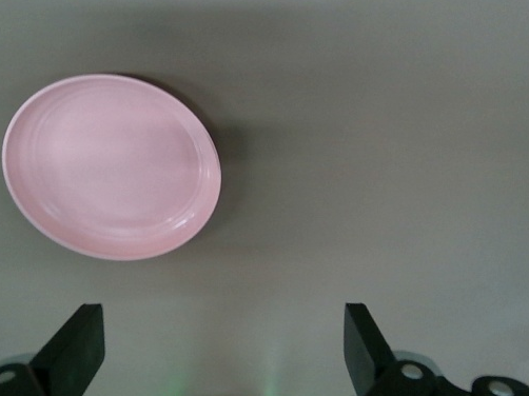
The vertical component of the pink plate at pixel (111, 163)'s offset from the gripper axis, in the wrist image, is 1.4 inches up.
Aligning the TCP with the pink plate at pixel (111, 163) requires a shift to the left.
